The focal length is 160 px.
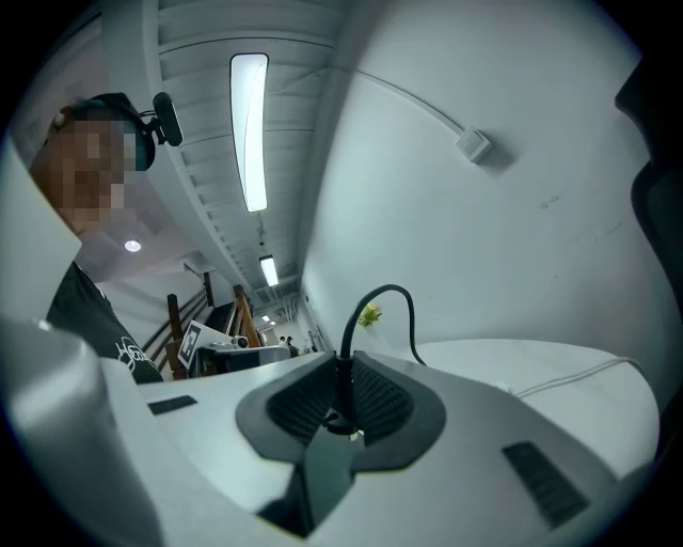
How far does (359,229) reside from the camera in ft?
3.523

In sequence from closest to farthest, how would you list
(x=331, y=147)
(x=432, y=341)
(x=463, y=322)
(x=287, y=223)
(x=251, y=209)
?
(x=463, y=322) < (x=432, y=341) < (x=331, y=147) < (x=251, y=209) < (x=287, y=223)

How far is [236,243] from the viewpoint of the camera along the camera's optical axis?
2.082 meters

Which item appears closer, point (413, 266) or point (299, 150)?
point (413, 266)

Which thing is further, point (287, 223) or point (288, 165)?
point (287, 223)

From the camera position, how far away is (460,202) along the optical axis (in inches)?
18.22

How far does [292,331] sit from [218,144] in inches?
174.89

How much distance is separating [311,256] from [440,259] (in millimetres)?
1902

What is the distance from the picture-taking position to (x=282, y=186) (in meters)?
1.657

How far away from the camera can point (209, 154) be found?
0.945 metres

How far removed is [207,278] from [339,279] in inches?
196.28

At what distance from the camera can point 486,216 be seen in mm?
400

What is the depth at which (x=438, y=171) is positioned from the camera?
1.607 ft

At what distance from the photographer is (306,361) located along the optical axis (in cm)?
9.2

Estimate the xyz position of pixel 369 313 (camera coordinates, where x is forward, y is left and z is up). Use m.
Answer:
(0.821, -0.150, -0.217)

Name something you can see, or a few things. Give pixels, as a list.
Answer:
- cord (386, 287)

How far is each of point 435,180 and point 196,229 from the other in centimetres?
198.6

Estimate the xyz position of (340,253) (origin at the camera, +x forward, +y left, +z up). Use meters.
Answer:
(1.425, 0.003, 0.166)
